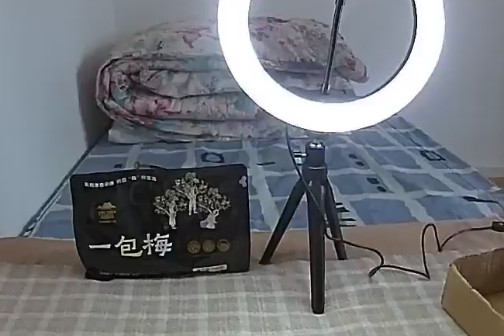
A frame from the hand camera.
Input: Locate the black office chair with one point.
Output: I'd need a view that shows the black office chair, and this one doesn't.
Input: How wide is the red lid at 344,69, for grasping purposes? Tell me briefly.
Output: There isn't a red lid in this view.
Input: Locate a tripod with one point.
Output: 316,193
